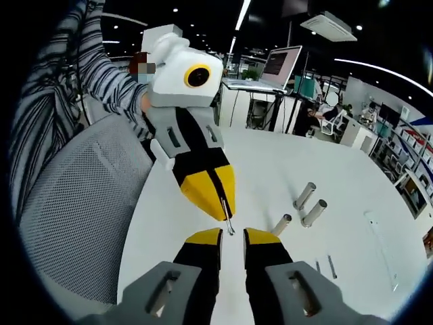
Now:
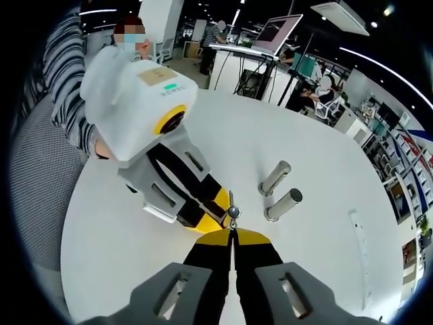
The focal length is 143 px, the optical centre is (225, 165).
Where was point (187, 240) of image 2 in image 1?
hidden
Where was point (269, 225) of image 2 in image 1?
[306, 230]
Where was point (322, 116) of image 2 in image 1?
[328, 132]
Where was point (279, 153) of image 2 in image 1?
[301, 174]
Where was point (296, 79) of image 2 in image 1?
[300, 101]
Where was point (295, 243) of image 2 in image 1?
[325, 241]
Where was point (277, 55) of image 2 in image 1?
[285, 88]
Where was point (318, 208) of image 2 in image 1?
[338, 213]
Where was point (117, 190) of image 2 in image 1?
[182, 219]
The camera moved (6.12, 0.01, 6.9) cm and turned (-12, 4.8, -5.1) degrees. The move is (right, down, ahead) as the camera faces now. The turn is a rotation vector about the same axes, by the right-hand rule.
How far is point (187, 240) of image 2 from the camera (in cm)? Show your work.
Match in image 1: hidden, so can't triangulate
Estimated depth ≈ 15.4 cm
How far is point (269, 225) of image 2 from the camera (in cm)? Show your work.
Match in image 1: (306, 230)
Lens distortion: too large to triangulate
Estimated depth ≈ 19.1 cm
